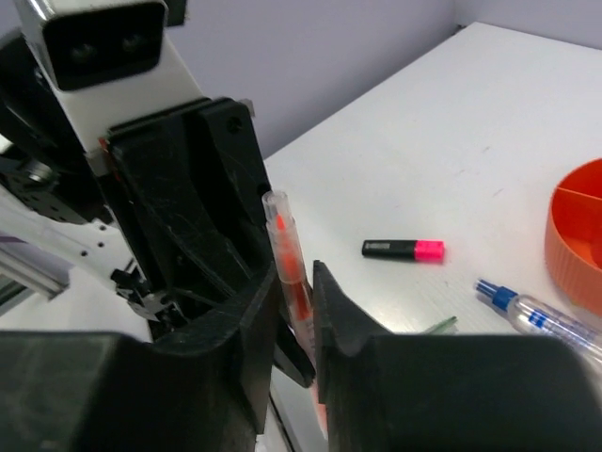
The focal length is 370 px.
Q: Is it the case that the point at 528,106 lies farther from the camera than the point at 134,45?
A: Yes.
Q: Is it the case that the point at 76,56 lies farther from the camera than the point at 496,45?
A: No.
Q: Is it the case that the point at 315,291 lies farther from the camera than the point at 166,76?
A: No.
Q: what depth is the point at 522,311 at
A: 36.5 cm.
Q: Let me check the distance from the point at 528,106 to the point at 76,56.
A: 62.3 cm.
